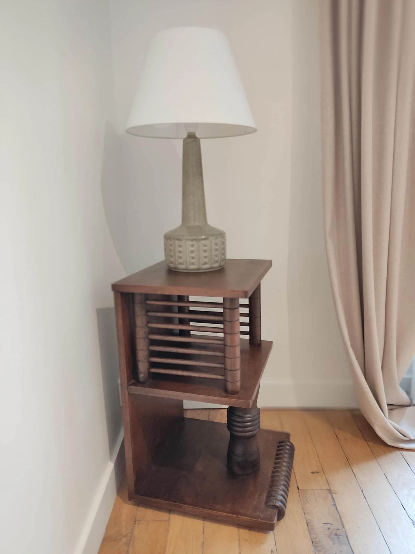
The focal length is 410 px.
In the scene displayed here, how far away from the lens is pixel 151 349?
123cm

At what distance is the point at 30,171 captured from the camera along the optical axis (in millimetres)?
855

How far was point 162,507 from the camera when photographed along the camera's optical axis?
130cm

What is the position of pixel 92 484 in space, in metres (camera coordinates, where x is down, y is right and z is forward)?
(0.60, -0.33, 1.18)

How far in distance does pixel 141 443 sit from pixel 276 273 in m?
0.88

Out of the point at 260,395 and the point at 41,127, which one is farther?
the point at 260,395

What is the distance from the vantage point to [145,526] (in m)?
1.25

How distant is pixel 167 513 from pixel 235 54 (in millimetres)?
1695

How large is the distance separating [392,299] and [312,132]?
0.74 meters

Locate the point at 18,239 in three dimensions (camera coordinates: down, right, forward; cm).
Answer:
(-7, -37, 79)

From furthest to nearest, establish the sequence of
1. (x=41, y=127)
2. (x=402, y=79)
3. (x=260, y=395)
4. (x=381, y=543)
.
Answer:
(x=260, y=395) → (x=402, y=79) → (x=381, y=543) → (x=41, y=127)

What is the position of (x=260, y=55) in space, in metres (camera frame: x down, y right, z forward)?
(-0.87, 0.21, 1.60)

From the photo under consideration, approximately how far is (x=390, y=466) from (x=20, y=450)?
130cm

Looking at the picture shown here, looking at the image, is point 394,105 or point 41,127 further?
point 394,105

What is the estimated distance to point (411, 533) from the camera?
1196 mm

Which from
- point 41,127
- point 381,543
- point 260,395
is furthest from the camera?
point 260,395

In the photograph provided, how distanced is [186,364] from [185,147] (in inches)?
26.3

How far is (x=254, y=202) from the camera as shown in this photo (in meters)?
1.72

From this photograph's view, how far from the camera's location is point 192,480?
53.0 inches

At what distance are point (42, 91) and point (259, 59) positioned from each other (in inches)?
39.4

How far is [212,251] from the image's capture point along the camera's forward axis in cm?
124

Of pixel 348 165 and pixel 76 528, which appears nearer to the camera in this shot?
pixel 76 528

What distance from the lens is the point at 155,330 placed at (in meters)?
1.35
